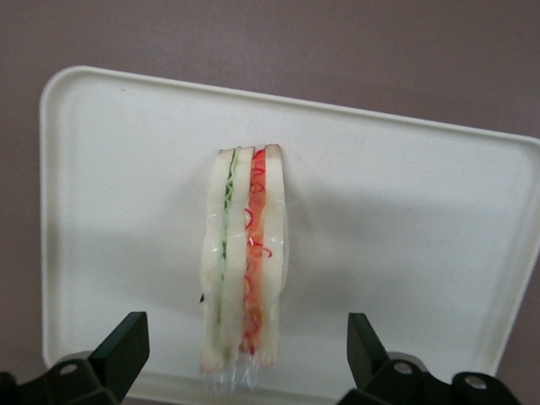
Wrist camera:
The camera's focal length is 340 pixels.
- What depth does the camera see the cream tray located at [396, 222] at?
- 0.261 meters
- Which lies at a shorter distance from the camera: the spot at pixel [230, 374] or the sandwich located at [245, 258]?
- the sandwich located at [245, 258]
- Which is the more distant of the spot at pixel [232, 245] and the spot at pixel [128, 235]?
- the spot at pixel [128, 235]
